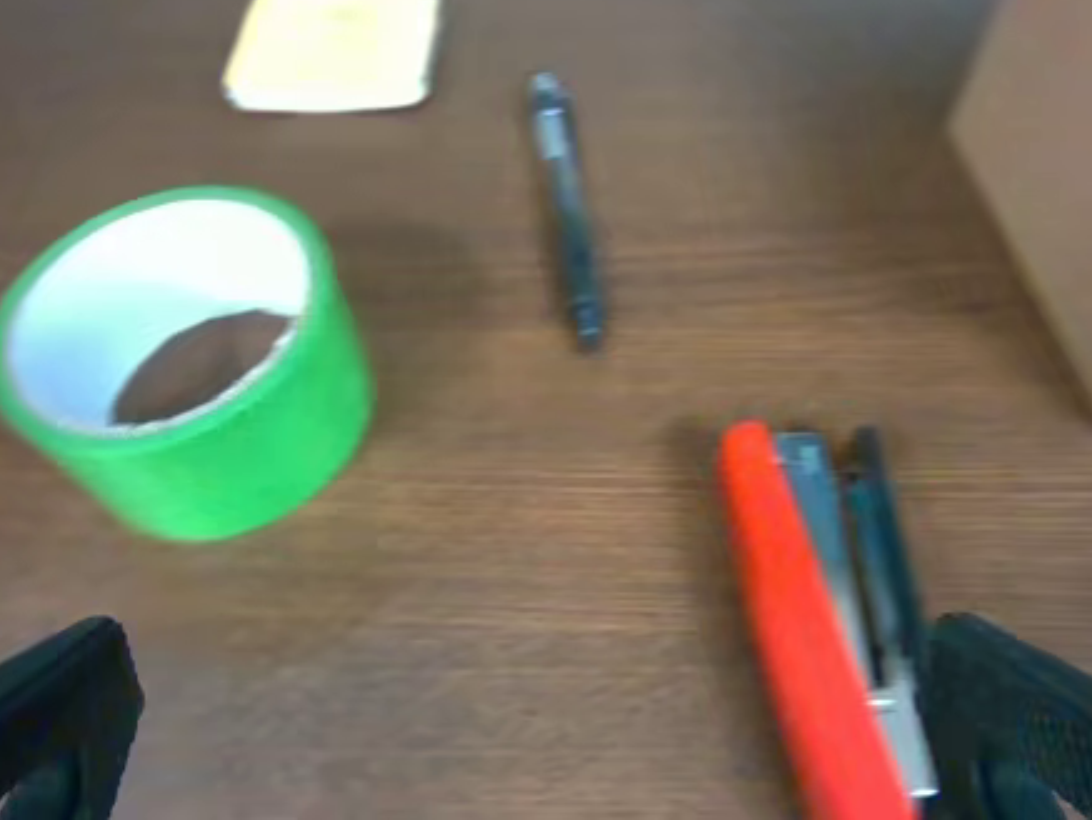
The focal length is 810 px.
**Question:** Measure the width of the green tape roll from the image.
(a) 137 millimetres
(b) 223 millimetres
(c) 83 millimetres
(d) 366 millimetres
**Answer:** (c) 83 millimetres

**Question:** What distance is the green tape roll from the camera at?
(a) 244 millimetres
(b) 488 millimetres
**Answer:** (a) 244 millimetres

**Question:** If I'm looking through this camera, how far away is the dark pen?
(a) 207 millimetres
(b) 320 millimetres
(c) 495 millimetres
**Answer:** (b) 320 millimetres

